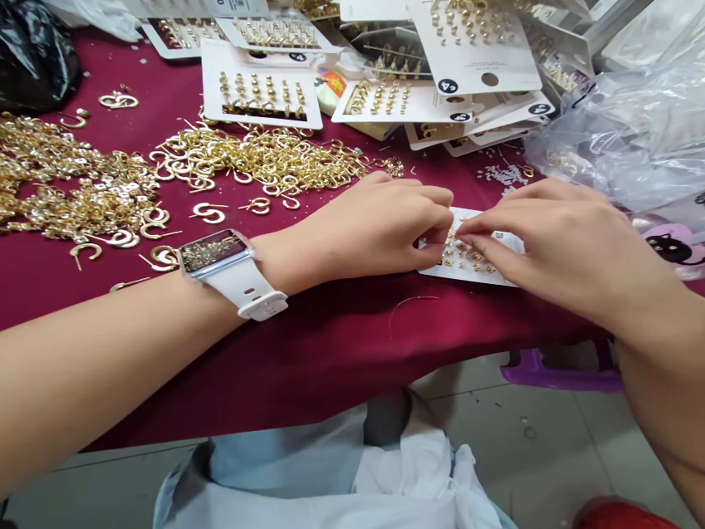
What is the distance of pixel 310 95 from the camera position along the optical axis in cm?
22.1

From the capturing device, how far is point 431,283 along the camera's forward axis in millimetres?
186

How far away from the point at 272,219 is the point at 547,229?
0.518 ft

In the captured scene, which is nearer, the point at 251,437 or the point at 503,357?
the point at 251,437

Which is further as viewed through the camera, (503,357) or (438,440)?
(503,357)

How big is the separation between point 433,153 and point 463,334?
21.4 cm

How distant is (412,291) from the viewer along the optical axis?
0.179 metres

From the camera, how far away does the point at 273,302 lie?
11.1cm

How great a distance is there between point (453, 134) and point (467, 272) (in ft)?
0.499

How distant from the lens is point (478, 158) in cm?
26.8

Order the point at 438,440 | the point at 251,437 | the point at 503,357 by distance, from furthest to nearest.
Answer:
1. the point at 503,357
2. the point at 438,440
3. the point at 251,437

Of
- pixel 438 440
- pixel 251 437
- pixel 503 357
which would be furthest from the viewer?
pixel 503 357

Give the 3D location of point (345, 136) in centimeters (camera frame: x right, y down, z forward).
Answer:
(-0.6, -14.6, 23.1)

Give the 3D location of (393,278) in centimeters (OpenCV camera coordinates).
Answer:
(2.8, 1.3, 17.9)

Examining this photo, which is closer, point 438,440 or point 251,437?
point 251,437

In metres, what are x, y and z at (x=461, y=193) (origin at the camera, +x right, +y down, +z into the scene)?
(0.100, -0.085, 0.240)

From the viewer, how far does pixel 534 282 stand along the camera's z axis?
0.449ft

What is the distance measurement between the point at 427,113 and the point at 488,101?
59 mm

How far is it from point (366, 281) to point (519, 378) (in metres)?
1.097

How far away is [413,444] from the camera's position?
0.249 m

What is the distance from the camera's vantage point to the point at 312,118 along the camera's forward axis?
0.215 m

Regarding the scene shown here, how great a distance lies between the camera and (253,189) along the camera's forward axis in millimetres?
185

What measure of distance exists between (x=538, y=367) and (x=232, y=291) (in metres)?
1.079
